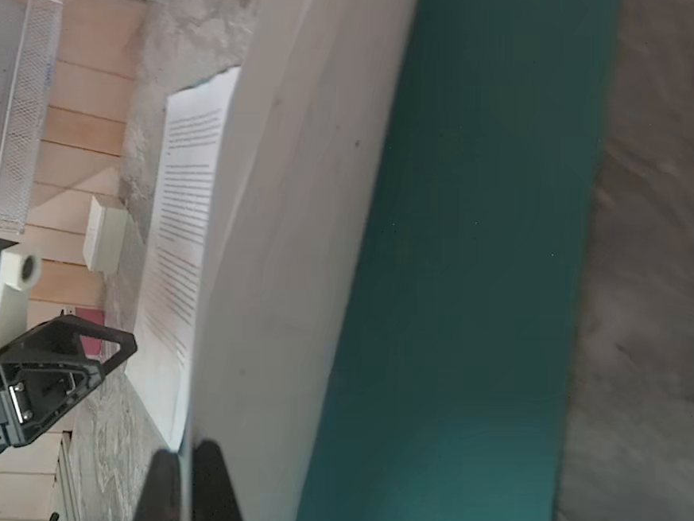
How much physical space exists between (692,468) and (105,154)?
33.02 inches

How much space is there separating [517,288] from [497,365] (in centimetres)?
2.6

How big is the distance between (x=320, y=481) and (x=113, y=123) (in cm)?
72.6

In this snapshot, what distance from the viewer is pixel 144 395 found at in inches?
20.42

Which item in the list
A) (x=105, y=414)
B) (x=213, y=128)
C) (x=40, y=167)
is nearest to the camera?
(x=213, y=128)

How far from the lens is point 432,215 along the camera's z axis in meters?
0.240

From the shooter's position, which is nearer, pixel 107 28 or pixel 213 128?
pixel 213 128

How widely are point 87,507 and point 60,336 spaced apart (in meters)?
0.341

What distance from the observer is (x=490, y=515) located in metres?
0.211

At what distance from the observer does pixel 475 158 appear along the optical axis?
22.5 cm

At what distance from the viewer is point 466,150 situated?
0.230 metres

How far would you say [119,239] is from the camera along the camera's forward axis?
682 mm

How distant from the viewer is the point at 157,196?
0.577m

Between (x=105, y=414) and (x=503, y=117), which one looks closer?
(x=503, y=117)

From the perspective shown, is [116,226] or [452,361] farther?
[116,226]

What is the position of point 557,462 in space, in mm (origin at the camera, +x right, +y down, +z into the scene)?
(57, 54, 196)

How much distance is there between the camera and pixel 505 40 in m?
0.219

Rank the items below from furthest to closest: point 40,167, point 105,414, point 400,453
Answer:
point 40,167 → point 105,414 → point 400,453

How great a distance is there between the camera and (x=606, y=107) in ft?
0.628

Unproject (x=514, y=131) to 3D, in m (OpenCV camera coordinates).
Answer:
(0.056, -0.044, 0.214)

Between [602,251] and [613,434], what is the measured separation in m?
0.047

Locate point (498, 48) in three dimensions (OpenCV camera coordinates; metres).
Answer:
(0.055, -0.077, 0.222)

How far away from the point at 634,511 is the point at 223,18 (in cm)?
43.1
